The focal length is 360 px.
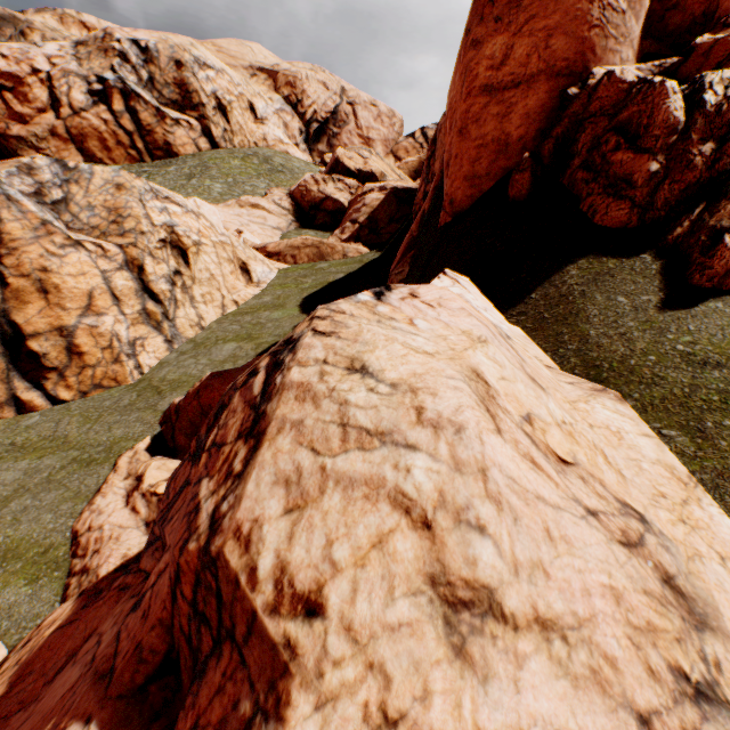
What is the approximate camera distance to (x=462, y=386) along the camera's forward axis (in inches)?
97.5

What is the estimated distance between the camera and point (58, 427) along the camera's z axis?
438 inches

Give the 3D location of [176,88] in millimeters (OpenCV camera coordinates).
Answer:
(-24356, -35688, 47094)

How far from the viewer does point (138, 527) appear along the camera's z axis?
24.0 ft

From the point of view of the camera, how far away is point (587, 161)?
21.2 feet

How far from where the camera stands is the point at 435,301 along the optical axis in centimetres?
381

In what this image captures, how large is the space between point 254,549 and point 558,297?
17.8 feet

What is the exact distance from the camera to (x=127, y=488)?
8.31 metres

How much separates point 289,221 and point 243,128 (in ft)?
115

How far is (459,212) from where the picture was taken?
30.5 ft

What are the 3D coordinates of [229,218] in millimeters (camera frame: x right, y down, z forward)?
(-10513, -11401, 28391)

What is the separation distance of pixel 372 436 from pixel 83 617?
5770 millimetres

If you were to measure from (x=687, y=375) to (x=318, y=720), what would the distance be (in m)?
4.71

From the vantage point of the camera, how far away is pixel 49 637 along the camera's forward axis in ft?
17.5

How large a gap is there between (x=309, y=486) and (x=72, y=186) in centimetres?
1823

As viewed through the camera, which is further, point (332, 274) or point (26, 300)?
point (332, 274)

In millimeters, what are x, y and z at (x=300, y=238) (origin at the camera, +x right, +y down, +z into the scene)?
(-4318, -8444, 24453)

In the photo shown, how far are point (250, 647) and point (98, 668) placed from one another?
6.07ft

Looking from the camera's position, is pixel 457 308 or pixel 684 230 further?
pixel 684 230

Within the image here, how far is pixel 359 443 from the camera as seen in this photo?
224 centimetres

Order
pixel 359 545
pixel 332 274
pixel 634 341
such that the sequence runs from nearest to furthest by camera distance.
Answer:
1. pixel 359 545
2. pixel 634 341
3. pixel 332 274

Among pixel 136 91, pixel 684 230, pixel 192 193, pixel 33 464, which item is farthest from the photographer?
pixel 136 91

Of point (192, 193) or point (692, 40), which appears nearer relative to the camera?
point (692, 40)
